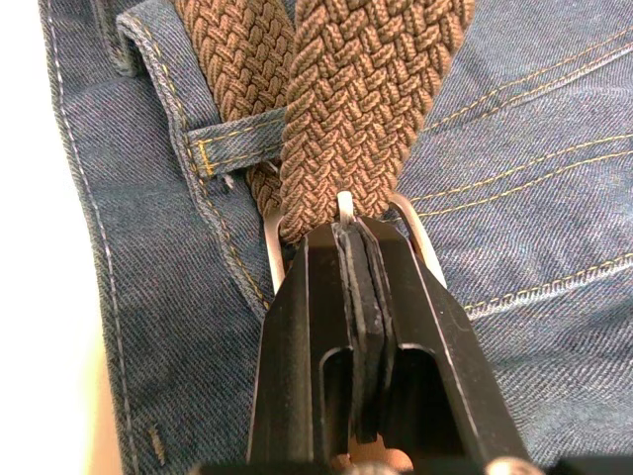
- the point at (413, 26) vs the point at (30, 217) nearer camera: the point at (413, 26)
- the buckle at (342, 213) vs the point at (143, 141) nearer camera: the buckle at (342, 213)
- the point at (414, 374) vs the point at (304, 142) nearer camera: the point at (414, 374)
- the point at (320, 67) vs the point at (560, 339) nearer camera: the point at (320, 67)
- the buckle at (342, 213)–the point at (30, 217) distance: 8.0 cm
- distance from the point at (304, 142) to the point at (413, 26): 2.9 cm
- the point at (560, 339) to the point at (414, 374) straight line: 6.4 cm
